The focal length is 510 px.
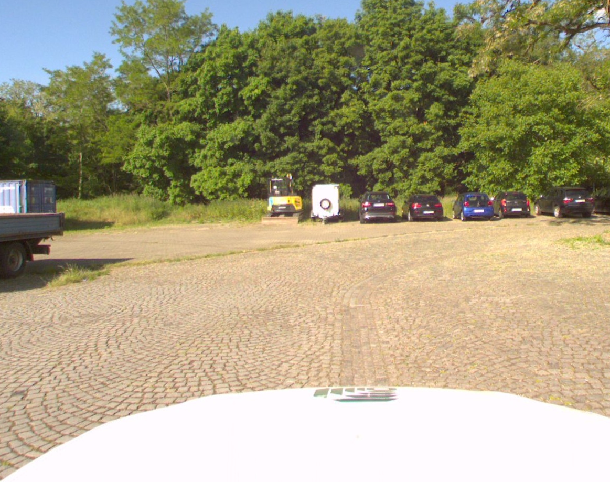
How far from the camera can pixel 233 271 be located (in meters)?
10.8

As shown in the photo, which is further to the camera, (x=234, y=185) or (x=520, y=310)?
(x=234, y=185)

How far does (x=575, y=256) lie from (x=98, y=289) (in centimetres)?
966

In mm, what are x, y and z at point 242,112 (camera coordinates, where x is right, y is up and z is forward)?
(-5226, 10836, 43065)

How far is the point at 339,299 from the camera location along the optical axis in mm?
7646

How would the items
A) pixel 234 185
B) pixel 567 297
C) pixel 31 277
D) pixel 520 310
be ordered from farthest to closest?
pixel 234 185
pixel 31 277
pixel 567 297
pixel 520 310

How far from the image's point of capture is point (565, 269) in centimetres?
866

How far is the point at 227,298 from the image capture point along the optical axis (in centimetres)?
807

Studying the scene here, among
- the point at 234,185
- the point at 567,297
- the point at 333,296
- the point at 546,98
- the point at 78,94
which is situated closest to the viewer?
the point at 567,297

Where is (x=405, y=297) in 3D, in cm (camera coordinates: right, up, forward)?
(150, -80, 746)

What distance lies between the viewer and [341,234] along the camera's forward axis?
20.3 meters

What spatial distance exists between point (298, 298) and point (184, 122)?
36.7 m

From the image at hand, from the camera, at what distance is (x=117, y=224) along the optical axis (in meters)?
30.0

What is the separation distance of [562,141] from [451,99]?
952 cm

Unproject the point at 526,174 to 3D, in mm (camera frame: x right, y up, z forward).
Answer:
(15337, 4541, 33621)

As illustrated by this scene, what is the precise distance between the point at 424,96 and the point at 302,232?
25801 mm

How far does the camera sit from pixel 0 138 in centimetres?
3927

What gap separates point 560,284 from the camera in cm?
748

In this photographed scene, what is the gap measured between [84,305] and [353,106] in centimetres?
3371

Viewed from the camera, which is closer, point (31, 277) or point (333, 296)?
point (333, 296)

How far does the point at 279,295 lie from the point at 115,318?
2.36m

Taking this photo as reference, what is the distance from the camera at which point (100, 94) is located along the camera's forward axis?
44721 mm

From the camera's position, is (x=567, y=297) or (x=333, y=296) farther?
(x=333, y=296)
